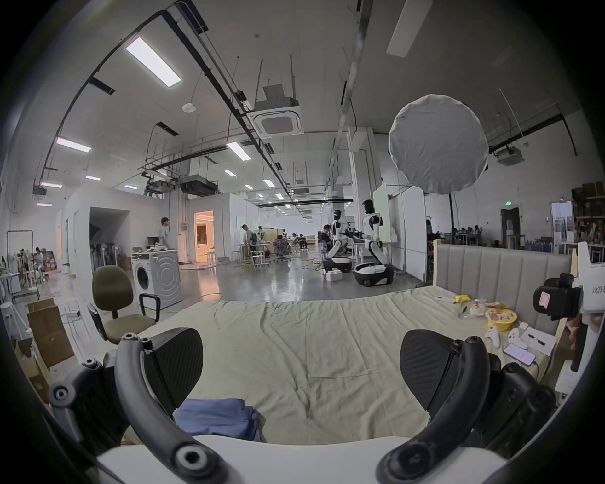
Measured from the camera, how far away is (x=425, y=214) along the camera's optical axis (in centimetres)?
249.5

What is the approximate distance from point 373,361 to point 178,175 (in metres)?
8.516

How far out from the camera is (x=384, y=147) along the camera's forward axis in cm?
611.4

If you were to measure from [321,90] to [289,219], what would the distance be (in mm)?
5254

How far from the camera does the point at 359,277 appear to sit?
3126 millimetres

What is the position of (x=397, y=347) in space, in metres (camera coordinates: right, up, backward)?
(0.392, -0.431, -0.593)

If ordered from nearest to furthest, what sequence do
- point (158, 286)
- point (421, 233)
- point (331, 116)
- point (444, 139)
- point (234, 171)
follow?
1. point (444, 139)
2. point (158, 286)
3. point (421, 233)
4. point (331, 116)
5. point (234, 171)

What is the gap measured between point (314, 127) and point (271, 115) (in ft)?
12.468

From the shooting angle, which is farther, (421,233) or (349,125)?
(349,125)

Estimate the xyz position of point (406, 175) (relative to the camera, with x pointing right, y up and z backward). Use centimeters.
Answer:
(88.4, 57.5, -130.8)

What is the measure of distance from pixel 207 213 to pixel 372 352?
8.083 m

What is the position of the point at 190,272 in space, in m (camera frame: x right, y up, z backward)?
(-3.707, -0.982, -5.147)

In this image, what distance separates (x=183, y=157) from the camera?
4.523m

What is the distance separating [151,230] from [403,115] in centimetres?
810.8

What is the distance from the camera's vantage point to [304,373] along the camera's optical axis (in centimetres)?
51.2

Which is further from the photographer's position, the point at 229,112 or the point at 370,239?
the point at 229,112

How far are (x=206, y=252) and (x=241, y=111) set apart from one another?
571.1cm

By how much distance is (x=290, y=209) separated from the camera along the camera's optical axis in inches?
305.87

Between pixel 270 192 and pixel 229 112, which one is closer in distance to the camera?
pixel 229 112

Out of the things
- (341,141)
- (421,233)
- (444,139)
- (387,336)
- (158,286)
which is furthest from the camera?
(341,141)

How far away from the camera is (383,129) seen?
5.555m

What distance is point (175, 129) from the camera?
461.0 centimetres

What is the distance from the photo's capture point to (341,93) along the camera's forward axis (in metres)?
4.044
